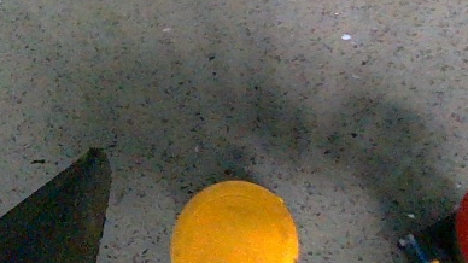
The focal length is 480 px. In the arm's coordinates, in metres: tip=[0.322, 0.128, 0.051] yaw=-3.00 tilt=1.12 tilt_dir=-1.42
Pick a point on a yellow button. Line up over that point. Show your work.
Yellow button: pixel (235, 237)
Spot straight below the gripper: (289, 228)
Gap right in the image ≈ -0.016 m
Gap up in the image ≈ -0.003 m
Image right, in the arm's axes = (cos(yaw), sin(yaw)) = (cos(-3.00), sin(-3.00)) = (-0.990, -0.141)
Image up, in the arm's axes = (-sin(yaw), cos(yaw)) = (0.141, -0.990)
Move = gap right · image right + gap up · image up = -0.016 · (-0.990, -0.141) + (-0.003) · (0.141, -0.990) = (0.015, 0.005) m
Goal = tip + move = (0.322, 0.128) + (0.015, 0.005) = (0.337, 0.133) m
Length of the move = √(0.015² + 0.005²) = 0.016 m
Lined up before the move (within 0.02 m)? 0.016 < 0.02, so yes
